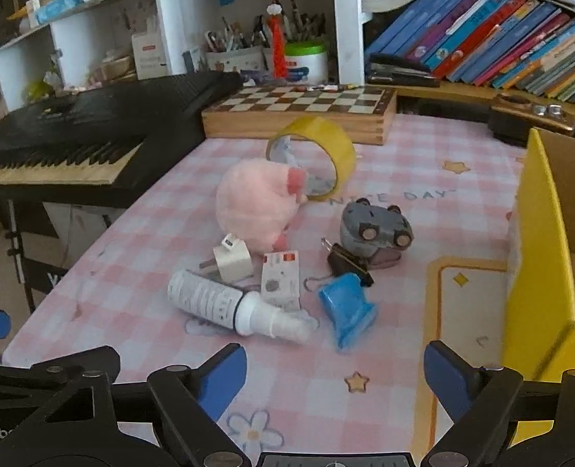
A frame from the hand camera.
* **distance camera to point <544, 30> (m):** 0.500
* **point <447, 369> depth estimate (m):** 0.103
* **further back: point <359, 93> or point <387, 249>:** point <359, 93>
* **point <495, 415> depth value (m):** 0.062
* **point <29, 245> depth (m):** 1.692
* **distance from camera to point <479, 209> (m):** 0.375
